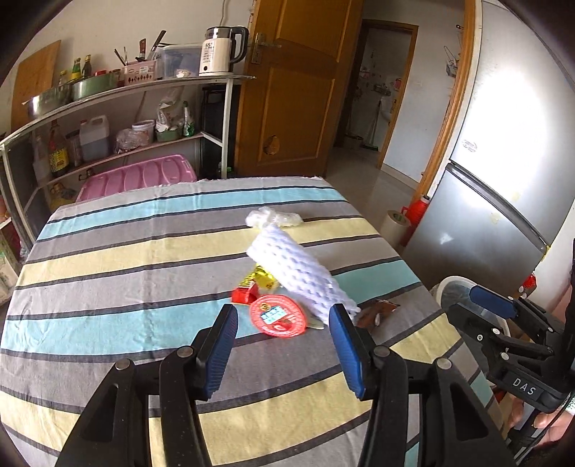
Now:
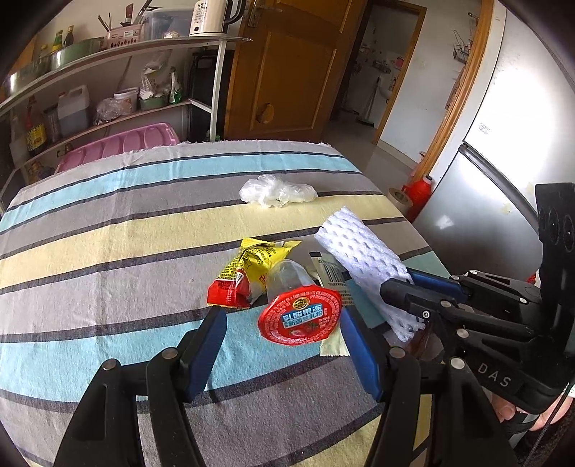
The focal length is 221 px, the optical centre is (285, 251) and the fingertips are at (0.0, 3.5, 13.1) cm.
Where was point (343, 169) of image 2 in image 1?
[329, 198]
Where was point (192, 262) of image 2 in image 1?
[213, 266]
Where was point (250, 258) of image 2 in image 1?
[259, 272]
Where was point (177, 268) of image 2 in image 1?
[202, 269]
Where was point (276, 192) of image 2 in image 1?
[271, 219]
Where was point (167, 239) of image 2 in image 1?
[195, 250]
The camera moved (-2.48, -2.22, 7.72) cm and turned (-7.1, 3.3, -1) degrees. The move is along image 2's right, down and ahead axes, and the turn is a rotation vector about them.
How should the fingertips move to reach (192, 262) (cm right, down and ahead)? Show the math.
Same point in image 1: (213, 266)
Lens distortion: small
Corrected for the turn = (213, 266) rotated by (7.1, -3.3, 1) degrees = (199, 237)
Parallax in y = 237 − 262 = -25 px
Pixels from centre = 237 − 251 = -14 px
Depth = (focal length × move down − pixels from centre × move ahead) ÷ parallax = (221 × (-2.22) − (-14) × 7.72) ÷ (-25) = (-490.62 − (-108.08)) ÷ (-25) = -382.54 ÷ (-25) = 15.3 cm
Right of the camera ≈ -6.8 cm
Down from the camera ≈ 0.8 cm
Offset = (right, down, depth) − fingertips = (-6.8, 0.8, 15.3) − (0.0, 3.5, 13.1) = (-6.8, -2.7, 2.2) cm
If I closed now, would that point be between the fingertips? no
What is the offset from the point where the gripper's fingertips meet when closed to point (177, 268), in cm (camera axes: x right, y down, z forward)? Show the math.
Same point in image 1: (202, 269)
Lens distortion: small
Corrected for the turn = (202, 269) rotated by (7.1, -3.3, 1) degrees = (187, 240)
Parallax in y = 240 − 268 = -28 px
Pixels from centre = 240 − 251 = -11 px
Depth = (focal length × move down − pixels from centre × move ahead) ÷ parallax = (221 × (-2.22) − (-11) × 7.72) ÷ (-28) = (-490.62 − (-84.92)) ÷ (-28) = -405.7 ÷ (-28) = 14.5 cm
Right of the camera ≈ -7.7 cm
Down from the camera ≈ 1.2 cm
Offset = (right, down, depth) − fingertips = (-7.7, 1.2, 14.5) − (0.0, 3.5, 13.1) = (-7.7, -2.3, 1.4) cm
If I closed now, would that point be between the fingertips? no
